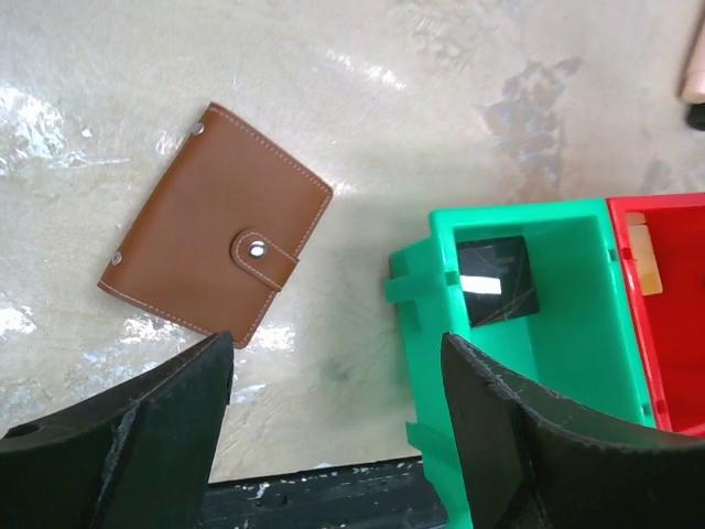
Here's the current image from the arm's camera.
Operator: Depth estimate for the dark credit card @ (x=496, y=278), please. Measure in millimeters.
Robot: About 279mm
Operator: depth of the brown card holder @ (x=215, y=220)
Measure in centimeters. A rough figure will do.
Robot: About 21cm
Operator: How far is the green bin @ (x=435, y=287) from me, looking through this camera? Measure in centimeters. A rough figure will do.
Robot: About 22cm
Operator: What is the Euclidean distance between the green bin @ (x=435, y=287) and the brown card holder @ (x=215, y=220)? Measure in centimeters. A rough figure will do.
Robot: About 12cm
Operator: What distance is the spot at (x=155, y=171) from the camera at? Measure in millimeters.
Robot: About 211mm
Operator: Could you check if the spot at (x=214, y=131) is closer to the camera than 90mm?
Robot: No
